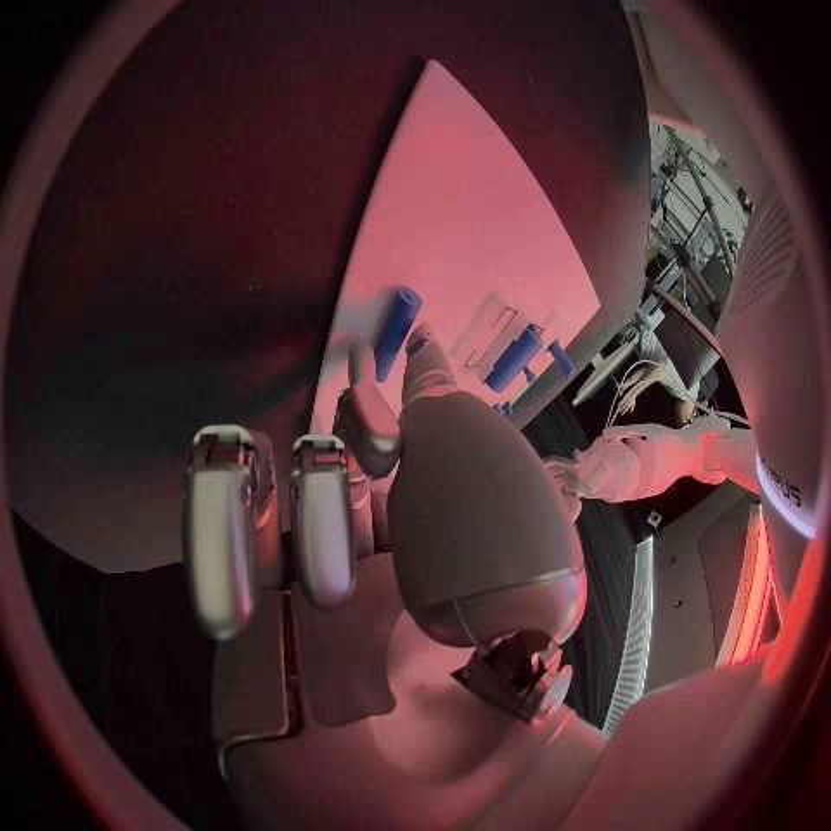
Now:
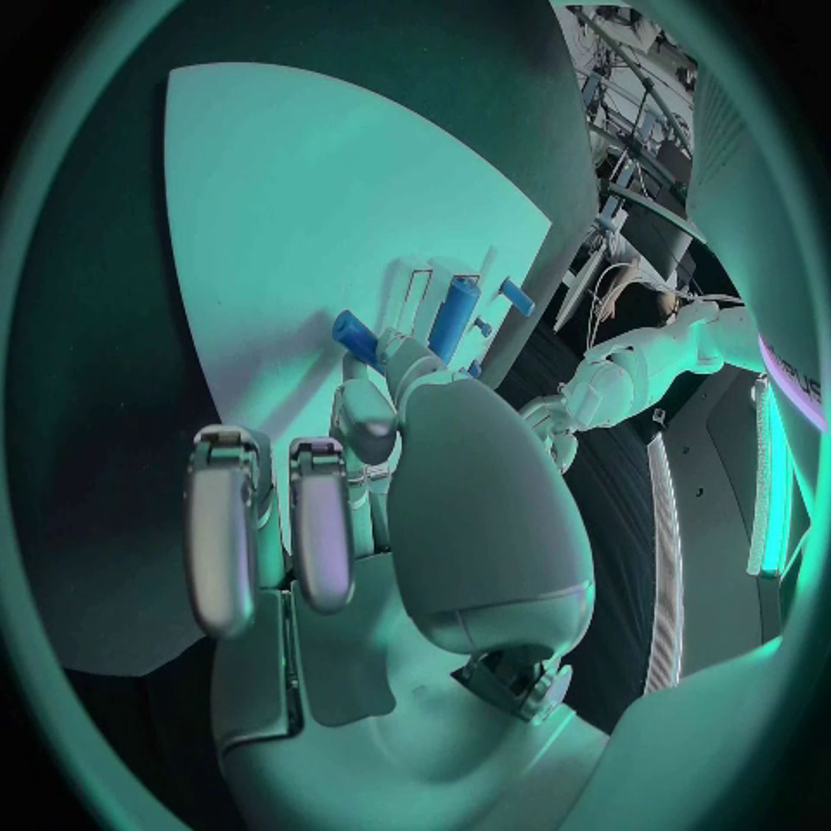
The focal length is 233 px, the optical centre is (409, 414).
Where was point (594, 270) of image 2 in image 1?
[622, 360]
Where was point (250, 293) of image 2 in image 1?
[401, 262]
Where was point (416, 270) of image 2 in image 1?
[507, 308]
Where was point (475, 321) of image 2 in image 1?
[525, 366]
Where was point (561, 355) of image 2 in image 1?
[574, 432]
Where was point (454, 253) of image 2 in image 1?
[529, 304]
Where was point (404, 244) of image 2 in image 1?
[502, 283]
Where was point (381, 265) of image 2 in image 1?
[484, 292]
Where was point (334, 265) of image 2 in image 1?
[458, 276]
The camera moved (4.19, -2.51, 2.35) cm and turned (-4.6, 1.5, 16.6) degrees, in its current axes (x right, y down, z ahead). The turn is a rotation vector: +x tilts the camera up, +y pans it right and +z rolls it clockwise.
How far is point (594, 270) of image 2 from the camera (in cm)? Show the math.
In image 1: (622, 360)
Lens distortion: too large to triangulate
Estimated depth ~ 115.4 cm
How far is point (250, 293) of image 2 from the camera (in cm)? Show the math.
In image 1: (401, 262)
Lens distortion: too large to triangulate
Estimated depth ~ 8.0 cm
